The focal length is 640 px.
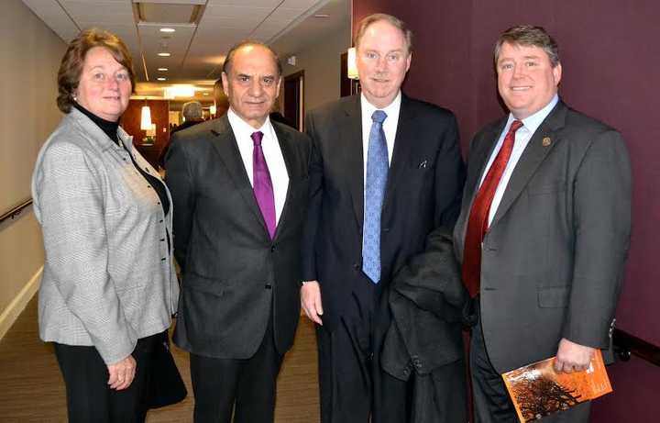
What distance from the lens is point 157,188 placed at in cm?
225

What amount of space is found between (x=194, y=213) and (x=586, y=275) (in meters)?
1.38

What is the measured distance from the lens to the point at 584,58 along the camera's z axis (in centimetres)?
226

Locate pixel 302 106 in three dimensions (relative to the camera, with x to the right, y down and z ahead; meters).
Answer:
(-0.50, -1.85, 11.35)

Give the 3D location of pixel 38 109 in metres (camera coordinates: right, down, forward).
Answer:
(-3.12, -1.09, 6.83)

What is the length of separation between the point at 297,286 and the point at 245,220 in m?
0.39

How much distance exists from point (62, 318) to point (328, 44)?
804 centimetres

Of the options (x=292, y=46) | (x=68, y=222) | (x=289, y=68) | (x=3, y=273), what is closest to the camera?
(x=68, y=222)

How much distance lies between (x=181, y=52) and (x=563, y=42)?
391 inches

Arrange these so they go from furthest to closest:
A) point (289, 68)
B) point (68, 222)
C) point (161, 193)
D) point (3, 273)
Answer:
1. point (289, 68)
2. point (3, 273)
3. point (161, 193)
4. point (68, 222)

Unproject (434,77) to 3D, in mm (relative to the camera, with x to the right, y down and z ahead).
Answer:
(550, -708, 3387)

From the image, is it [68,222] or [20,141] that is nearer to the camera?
[68,222]

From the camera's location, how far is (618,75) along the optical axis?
2098mm

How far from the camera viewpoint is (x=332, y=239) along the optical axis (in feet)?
8.28

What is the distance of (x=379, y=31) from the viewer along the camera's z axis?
243 cm

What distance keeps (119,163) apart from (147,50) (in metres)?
9.66

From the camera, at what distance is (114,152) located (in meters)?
2.09

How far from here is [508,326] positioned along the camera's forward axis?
216 cm

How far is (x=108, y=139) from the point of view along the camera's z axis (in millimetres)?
2055

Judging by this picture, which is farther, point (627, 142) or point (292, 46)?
point (292, 46)

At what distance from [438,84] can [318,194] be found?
3.80ft

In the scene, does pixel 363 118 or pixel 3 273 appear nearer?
pixel 363 118

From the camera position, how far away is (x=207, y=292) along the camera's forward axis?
93.8 inches
